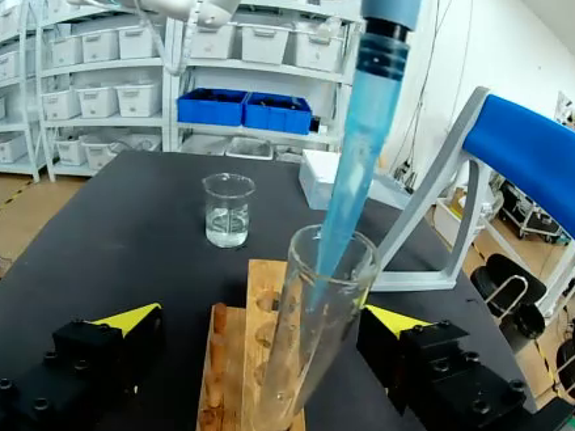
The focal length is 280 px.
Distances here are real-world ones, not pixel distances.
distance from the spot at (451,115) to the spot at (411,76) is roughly 0.62 m
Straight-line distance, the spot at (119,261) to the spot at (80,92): 1.91 m.
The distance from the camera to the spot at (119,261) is 0.30 m.
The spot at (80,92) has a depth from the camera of 1.41 m.
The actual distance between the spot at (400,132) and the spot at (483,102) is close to 2.37 m.
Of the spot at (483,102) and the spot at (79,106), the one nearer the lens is the spot at (483,102).
